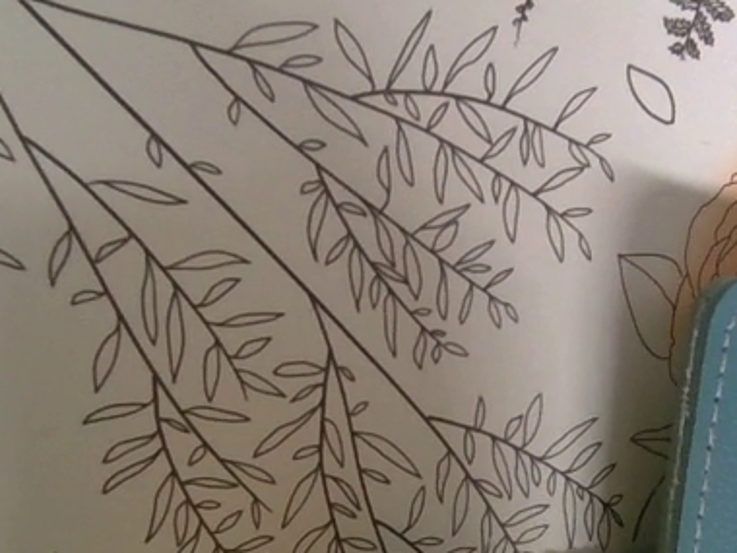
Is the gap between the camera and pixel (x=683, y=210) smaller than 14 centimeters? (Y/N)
Y.
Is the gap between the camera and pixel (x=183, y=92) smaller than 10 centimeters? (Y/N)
Y.
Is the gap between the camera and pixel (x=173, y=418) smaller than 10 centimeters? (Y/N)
Y.
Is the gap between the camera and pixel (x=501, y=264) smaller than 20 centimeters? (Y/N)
Y.
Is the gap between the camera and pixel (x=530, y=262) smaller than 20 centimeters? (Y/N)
Y.
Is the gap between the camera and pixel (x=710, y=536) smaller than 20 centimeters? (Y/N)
Y.
